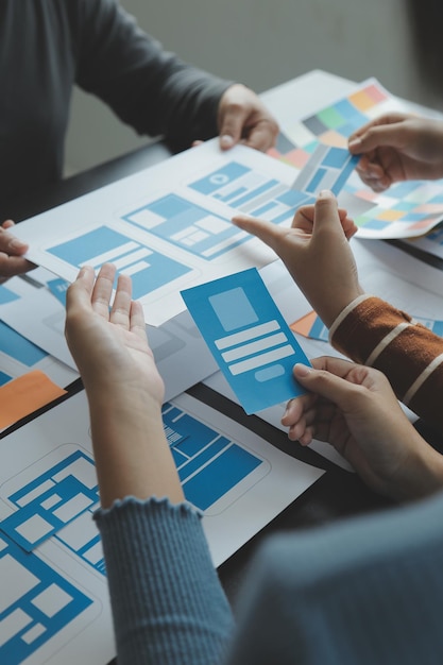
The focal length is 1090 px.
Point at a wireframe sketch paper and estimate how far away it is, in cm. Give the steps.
Location: (179, 220)
Opposite edges: (35, 261), (347, 172)
Apparent size = √((347 - 35)² + (261 - 172)²) = 324 px
Actual size ≈ 36.0 cm
Distance = focal length × actual size / apparent size = 1090 × 36.0 / 324 = 121.1 cm
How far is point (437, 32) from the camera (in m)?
1.00
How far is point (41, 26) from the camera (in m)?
1.50
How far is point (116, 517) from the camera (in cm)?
85.0
